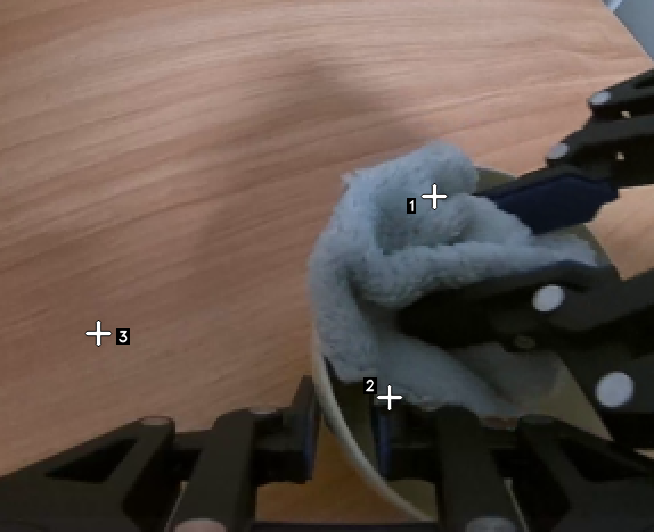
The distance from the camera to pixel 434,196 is 118 millimeters.
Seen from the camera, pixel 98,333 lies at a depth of 161 millimeters.
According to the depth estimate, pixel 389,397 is 116 millimeters from the camera.
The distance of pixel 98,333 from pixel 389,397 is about 107 millimeters.
